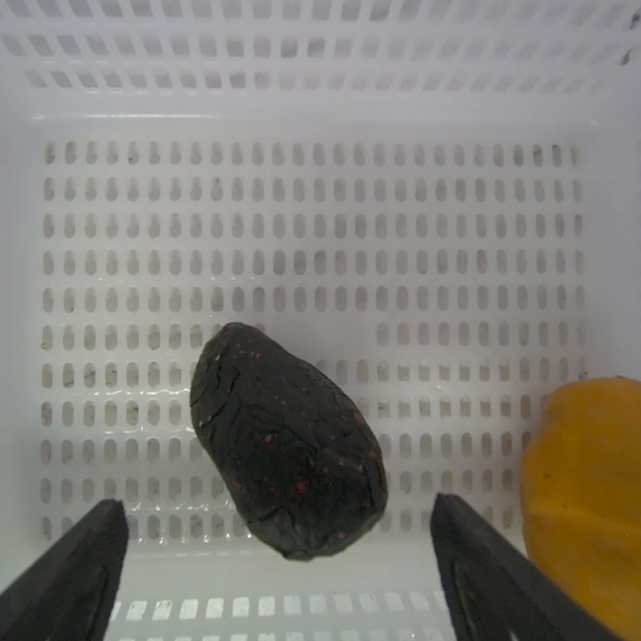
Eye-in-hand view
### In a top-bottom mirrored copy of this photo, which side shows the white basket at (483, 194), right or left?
right

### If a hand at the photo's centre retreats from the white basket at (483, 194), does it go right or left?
left

